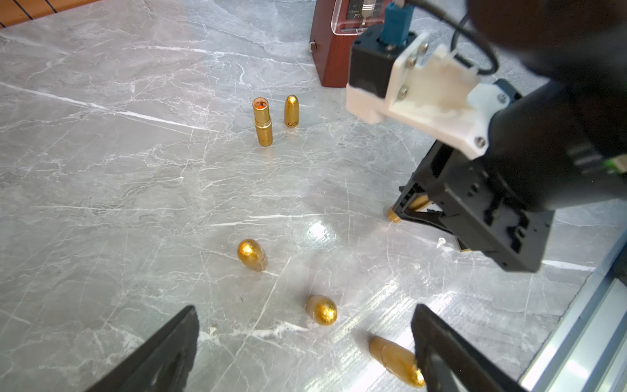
the loose cap at (291, 111) position wrt fingertips:
left 1.9 centimetres; up 4.8 centimetres; forward 21.8 centimetres
TCP correction for the uncapped lipstick at (262, 126):
left 4.8 centimetres; up 3.9 centimetres
forward gap from the gripper tips along the gripper's axis to the uncapped lipstick at (262, 126):
18.5 centimetres
